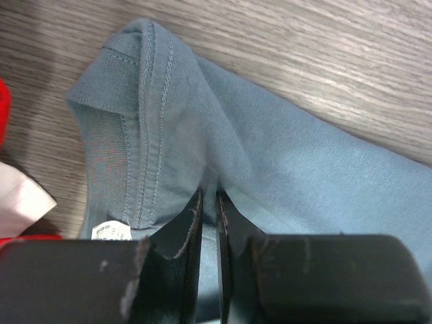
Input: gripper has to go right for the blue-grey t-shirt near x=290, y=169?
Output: yes
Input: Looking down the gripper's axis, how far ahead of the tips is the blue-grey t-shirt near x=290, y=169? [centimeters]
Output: 1.5
